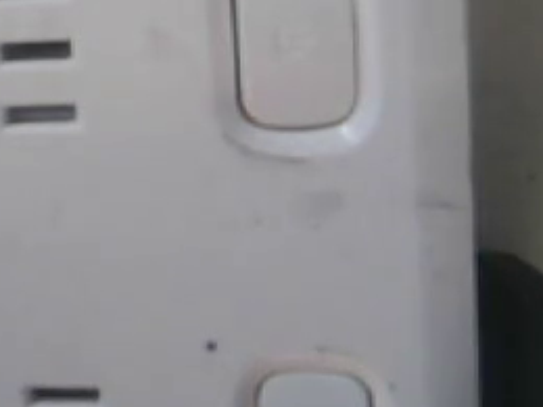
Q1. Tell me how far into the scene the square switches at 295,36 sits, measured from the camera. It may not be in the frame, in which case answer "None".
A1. It's roughly 8.6 centimetres from the lens.

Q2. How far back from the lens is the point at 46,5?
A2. It's roughly 8.6 centimetres from the lens.

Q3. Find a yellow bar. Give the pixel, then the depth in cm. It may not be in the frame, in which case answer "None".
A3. None

